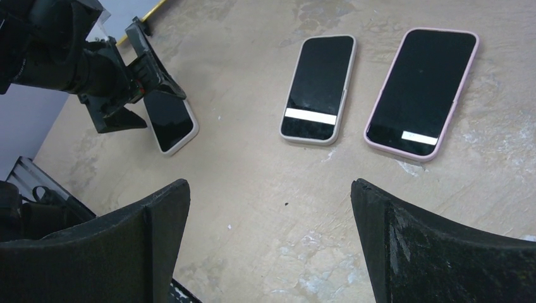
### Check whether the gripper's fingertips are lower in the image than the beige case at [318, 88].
Yes.

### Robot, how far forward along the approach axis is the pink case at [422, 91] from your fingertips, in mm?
152 millimetres.

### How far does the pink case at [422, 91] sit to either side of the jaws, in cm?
16 centimetres to the right.

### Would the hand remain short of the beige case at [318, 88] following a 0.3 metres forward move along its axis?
No.

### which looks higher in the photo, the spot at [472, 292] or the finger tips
The finger tips.

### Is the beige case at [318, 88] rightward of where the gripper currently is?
Yes.

